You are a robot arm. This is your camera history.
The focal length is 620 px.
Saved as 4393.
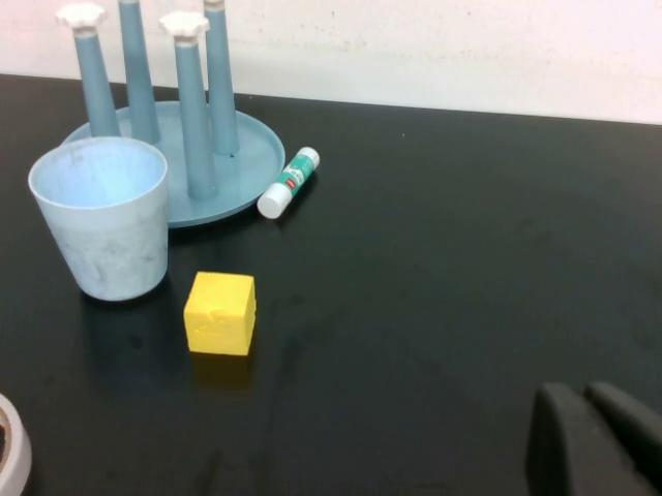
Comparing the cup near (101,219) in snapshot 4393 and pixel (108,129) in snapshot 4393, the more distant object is pixel (108,129) in snapshot 4393.
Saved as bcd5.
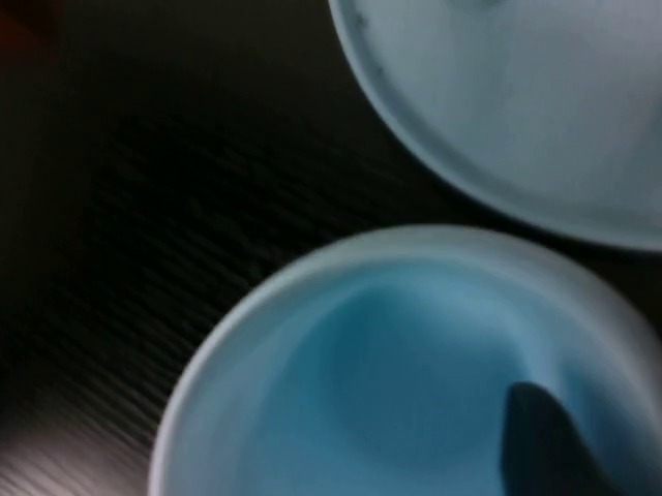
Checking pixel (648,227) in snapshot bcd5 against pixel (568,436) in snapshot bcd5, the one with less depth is pixel (568,436) in snapshot bcd5.
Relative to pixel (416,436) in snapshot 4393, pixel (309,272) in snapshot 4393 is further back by 0.091 metres.
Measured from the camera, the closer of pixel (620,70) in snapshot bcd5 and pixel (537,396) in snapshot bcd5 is pixel (537,396) in snapshot bcd5.
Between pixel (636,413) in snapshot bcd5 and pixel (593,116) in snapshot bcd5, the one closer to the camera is pixel (636,413) in snapshot bcd5.
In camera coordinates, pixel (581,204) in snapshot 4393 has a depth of 0.499 metres.
